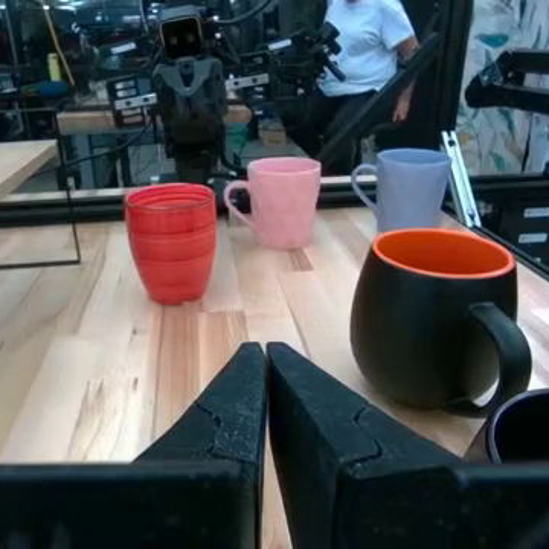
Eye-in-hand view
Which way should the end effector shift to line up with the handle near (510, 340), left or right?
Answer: right
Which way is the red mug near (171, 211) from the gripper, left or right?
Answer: left
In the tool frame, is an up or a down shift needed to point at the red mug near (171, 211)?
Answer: down
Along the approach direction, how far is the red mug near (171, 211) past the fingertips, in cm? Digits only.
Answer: 33.0
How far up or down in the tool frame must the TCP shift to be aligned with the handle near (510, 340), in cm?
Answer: down by 6.4
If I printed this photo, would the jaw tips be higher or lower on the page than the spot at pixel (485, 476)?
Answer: higher
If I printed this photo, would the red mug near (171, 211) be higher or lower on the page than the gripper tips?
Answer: higher
